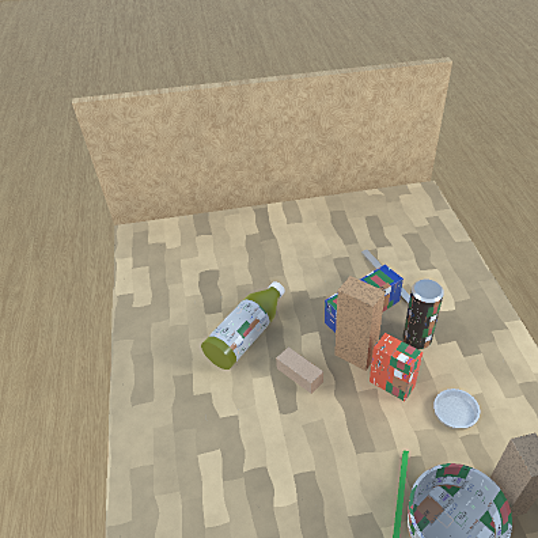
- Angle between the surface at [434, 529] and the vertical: 90 deg
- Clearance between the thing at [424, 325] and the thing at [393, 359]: 7 centimeters
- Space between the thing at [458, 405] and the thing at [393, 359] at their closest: 4 centimeters
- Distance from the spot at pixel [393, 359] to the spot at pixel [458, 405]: 15 centimeters
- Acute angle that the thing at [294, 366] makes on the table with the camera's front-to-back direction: 43 deg
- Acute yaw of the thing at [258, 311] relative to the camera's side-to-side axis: 55 deg
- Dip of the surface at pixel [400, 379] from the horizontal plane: 90 deg
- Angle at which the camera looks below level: 44 deg
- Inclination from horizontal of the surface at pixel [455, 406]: 0 deg
